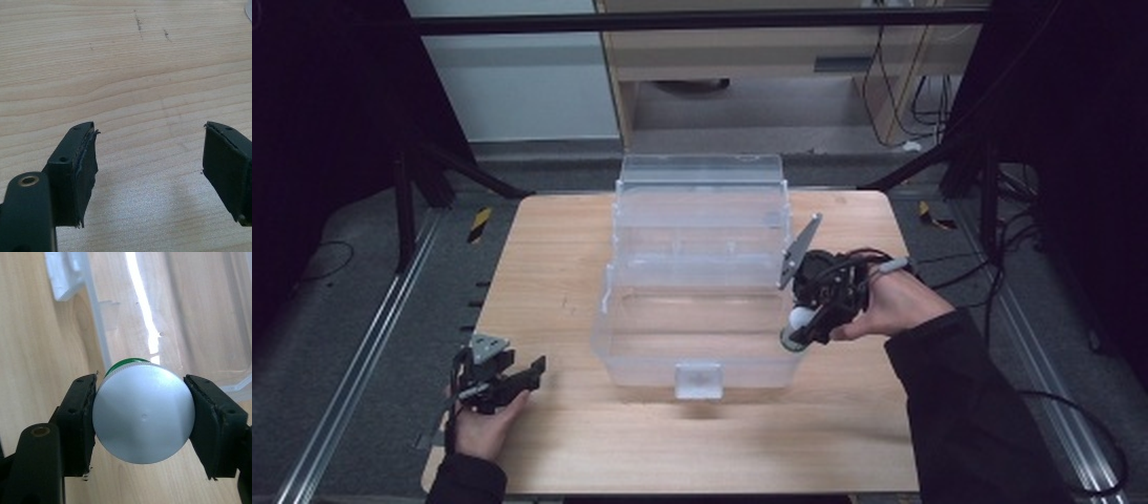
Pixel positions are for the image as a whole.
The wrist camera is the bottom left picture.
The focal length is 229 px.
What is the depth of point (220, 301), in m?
0.282
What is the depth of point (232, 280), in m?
0.283
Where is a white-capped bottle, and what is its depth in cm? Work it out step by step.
Position in the image: (142, 413)
Edges: (98, 393), (189, 435)
Apparent size = √((189 − 98)² + (435 − 393)²) = 100 px
True size ≈ 3.9 cm
Depth = focal length × true size ÷ apparent size = 229 × 3.9 ÷ 100 = 8.9 cm
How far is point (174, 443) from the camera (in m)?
0.089
